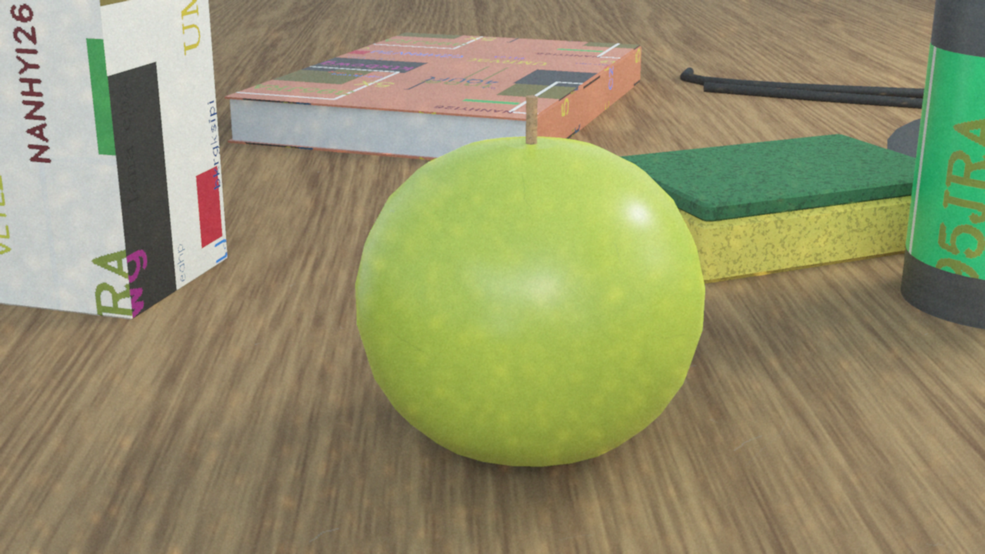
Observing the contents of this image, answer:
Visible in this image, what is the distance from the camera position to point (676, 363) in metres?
0.254

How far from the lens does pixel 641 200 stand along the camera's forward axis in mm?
252

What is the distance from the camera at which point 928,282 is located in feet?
1.193

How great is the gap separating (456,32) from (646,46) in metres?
0.150

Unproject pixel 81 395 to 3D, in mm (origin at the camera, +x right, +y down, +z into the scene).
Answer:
(-105, 30, 310)

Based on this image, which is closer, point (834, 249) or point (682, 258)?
point (682, 258)

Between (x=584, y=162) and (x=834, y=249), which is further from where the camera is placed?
(x=834, y=249)

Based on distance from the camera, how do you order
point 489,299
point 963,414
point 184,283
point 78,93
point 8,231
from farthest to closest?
1. point 184,283
2. point 8,231
3. point 78,93
4. point 963,414
5. point 489,299

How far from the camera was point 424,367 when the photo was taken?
0.807ft

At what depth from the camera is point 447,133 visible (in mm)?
538

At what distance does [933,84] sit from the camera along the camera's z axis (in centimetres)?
35.3

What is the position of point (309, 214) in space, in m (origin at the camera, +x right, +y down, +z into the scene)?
(-0.070, -0.024, 0.462)

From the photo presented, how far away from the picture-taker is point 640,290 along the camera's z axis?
242mm

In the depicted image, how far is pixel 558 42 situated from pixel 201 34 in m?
0.373

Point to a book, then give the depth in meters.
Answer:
(435, 94), 0.573 meters

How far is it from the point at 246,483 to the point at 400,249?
0.212 feet

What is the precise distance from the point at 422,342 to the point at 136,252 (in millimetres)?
146

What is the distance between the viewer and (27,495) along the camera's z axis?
26.3 centimetres
